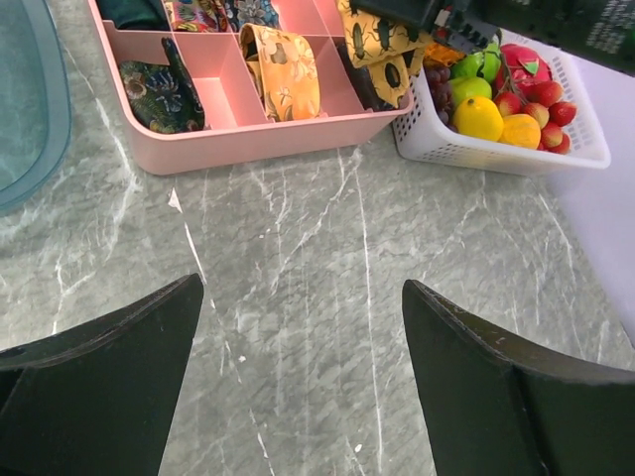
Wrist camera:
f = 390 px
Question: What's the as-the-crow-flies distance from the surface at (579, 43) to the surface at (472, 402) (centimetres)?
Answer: 24 cm

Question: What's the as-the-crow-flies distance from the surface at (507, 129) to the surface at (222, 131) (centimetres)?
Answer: 38 cm

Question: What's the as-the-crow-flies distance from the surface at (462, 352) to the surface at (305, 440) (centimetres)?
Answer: 31 cm

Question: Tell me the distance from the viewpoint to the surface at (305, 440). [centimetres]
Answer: 35 cm

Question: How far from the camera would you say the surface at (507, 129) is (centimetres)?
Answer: 50 cm

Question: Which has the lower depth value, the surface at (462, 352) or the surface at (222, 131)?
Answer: the surface at (462, 352)

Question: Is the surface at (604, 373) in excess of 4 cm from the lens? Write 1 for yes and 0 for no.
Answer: 1

